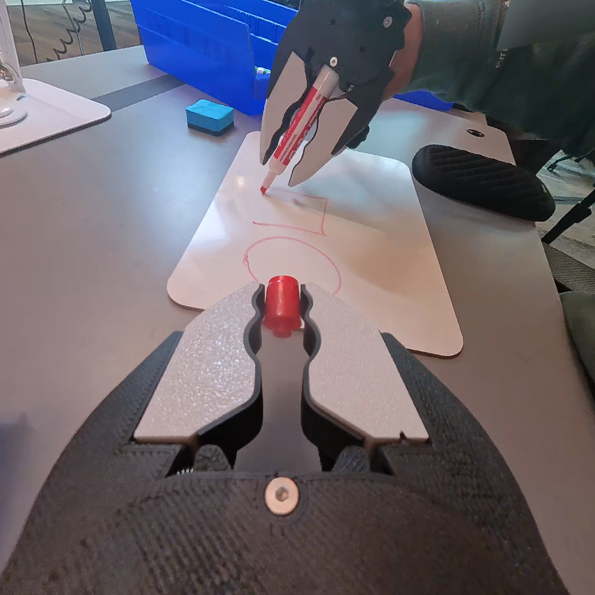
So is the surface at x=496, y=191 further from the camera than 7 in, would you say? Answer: yes
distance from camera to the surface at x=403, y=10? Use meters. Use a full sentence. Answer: The surface at x=403, y=10 lies at roughly 0.208 m from the camera.
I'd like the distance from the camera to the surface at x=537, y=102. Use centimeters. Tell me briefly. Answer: The surface at x=537, y=102 is at a depth of 29.3 cm.
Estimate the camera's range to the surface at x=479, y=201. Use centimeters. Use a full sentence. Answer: Measured from the camera, the surface at x=479, y=201 is 37.2 cm away.
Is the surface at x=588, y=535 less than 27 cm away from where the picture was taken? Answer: yes
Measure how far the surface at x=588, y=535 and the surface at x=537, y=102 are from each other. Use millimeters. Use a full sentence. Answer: The direct distance between the surface at x=588, y=535 and the surface at x=537, y=102 works out to 356 mm.
